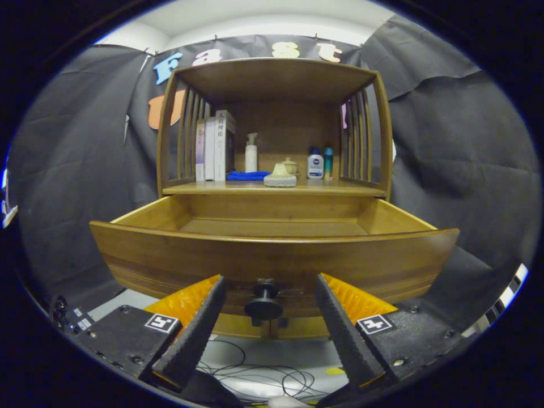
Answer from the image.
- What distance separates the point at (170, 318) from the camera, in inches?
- 2.6 in from the camera.
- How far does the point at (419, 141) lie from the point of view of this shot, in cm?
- The depth is 61.0 cm.
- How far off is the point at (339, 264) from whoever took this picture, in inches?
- Maybe 5.7 in.
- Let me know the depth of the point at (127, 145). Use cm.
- That's 84.6 cm.
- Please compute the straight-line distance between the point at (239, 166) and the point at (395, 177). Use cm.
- It comes to 84.8 cm.
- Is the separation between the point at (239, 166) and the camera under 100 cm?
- Yes
